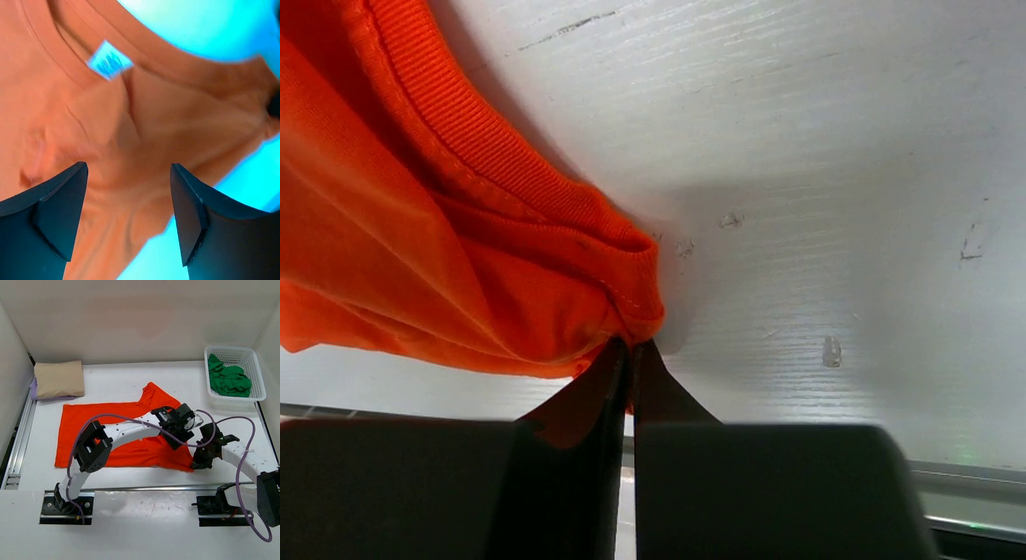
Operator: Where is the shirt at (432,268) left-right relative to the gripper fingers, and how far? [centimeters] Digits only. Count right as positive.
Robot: -5.2
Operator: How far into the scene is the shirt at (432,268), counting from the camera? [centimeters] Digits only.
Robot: 12.0
